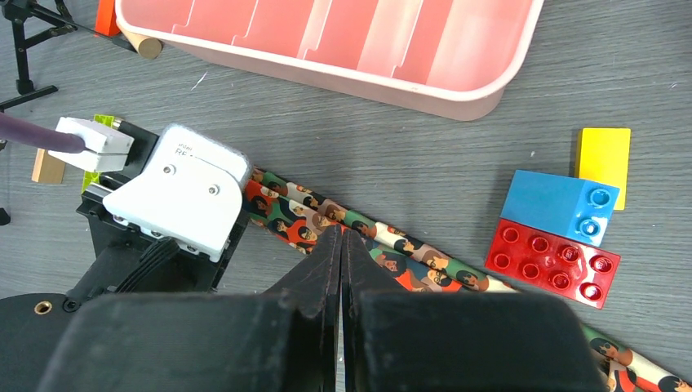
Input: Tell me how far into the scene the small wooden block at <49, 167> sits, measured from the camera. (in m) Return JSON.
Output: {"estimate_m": 0.407}
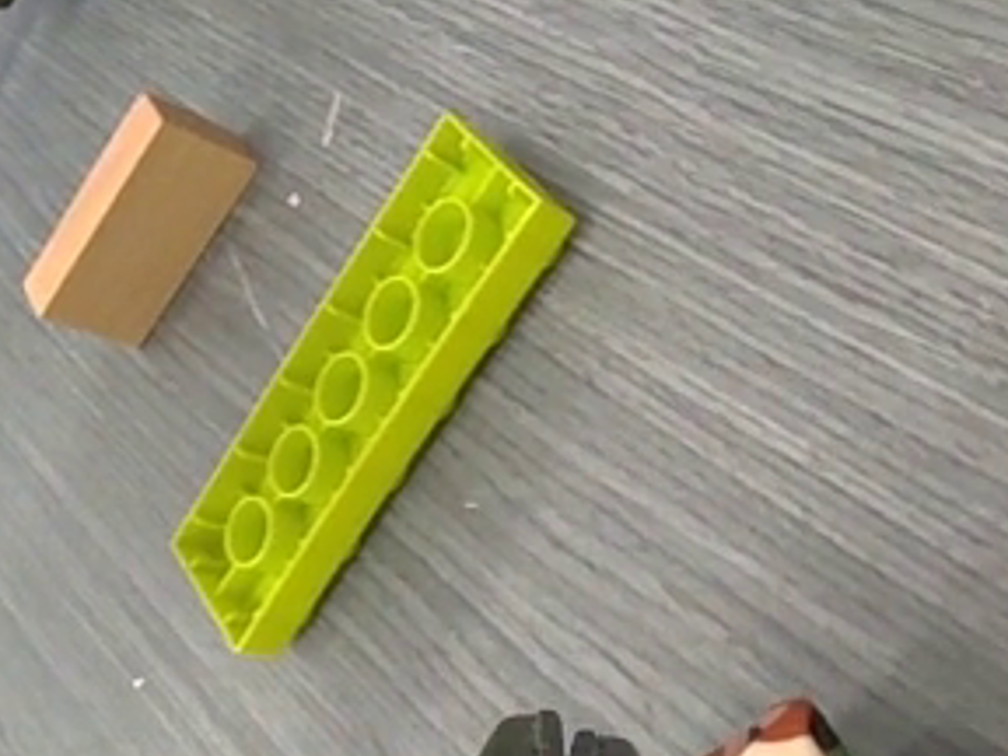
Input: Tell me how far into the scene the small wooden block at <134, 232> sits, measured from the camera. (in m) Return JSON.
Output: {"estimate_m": 0.306}
